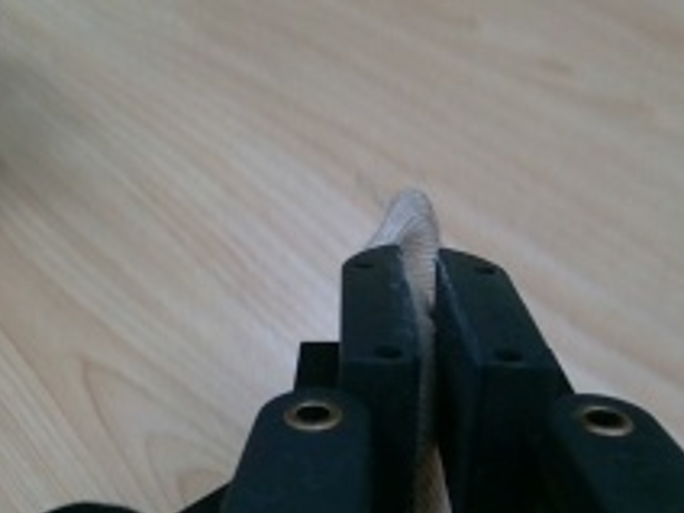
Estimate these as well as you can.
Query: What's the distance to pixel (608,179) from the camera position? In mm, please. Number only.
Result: 253
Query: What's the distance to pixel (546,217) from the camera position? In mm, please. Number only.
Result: 240
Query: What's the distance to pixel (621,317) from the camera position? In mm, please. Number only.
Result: 212
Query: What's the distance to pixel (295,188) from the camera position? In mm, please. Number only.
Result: 247
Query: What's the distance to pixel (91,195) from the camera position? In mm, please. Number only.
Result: 244
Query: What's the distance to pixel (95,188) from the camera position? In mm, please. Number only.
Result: 246
